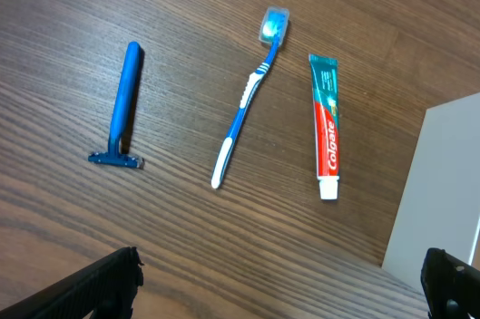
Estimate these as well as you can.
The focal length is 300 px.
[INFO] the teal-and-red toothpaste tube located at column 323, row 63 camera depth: 30cm
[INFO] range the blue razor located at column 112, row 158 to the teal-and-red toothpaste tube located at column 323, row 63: 22cm
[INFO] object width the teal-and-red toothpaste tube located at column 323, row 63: 2cm
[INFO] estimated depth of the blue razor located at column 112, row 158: 25cm
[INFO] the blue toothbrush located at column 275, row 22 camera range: 29cm
